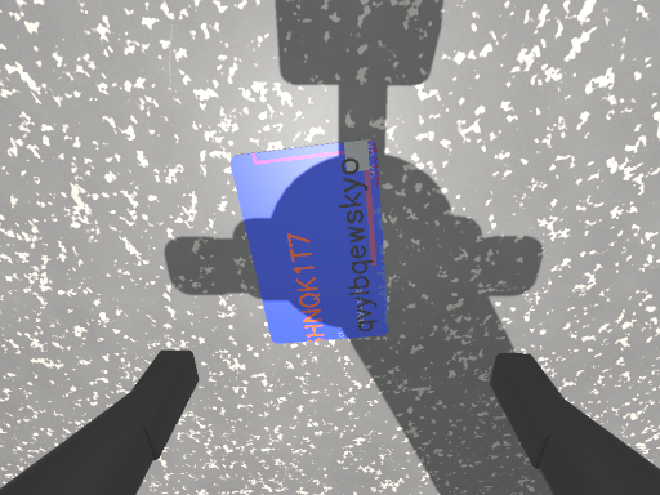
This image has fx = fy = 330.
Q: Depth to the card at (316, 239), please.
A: approx. 134 millimeters
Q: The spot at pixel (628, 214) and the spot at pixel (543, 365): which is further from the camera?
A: the spot at pixel (543, 365)
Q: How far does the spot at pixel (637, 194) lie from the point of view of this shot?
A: approx. 124 millimeters
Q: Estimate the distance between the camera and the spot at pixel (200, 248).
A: approx. 138 millimeters
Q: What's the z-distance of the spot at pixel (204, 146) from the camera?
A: approx. 122 millimeters
